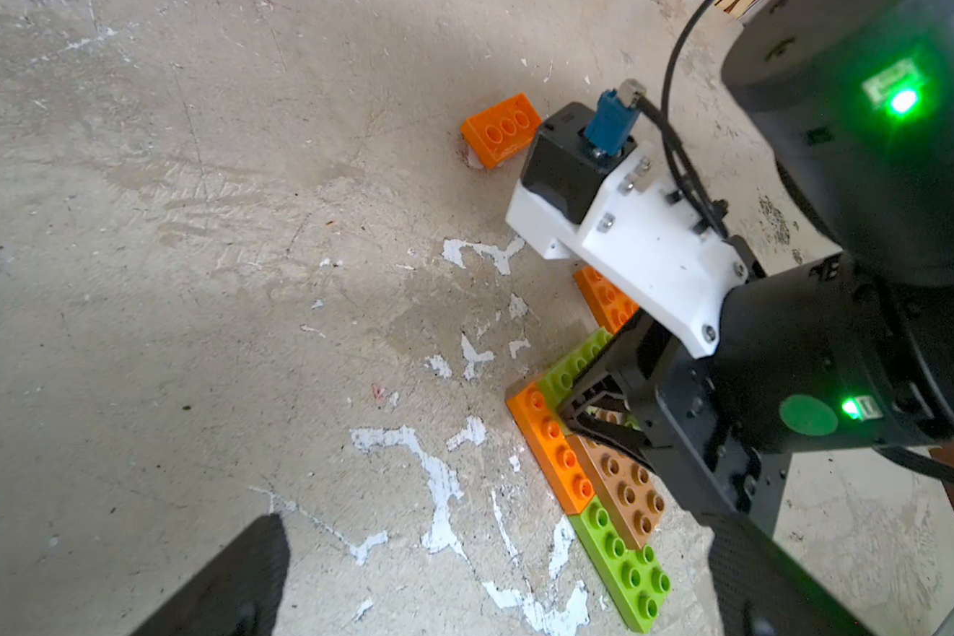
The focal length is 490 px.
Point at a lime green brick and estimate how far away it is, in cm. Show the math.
Pixel: (635, 577)
Opposite edges: (592, 500), (656, 617)
Span in the image = sqrt((656 - 592)^2 + (617 - 500)^2) = 133 px
Real span ≈ 6.6 cm
Distance from the camera = focal length * real span / span in the image = 490 * 6.6 / 133 = 24.3 cm
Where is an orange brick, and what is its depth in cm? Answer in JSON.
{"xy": [500, 129], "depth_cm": 31.8}
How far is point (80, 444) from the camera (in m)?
0.162
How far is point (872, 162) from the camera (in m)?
0.095
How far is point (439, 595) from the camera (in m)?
0.207
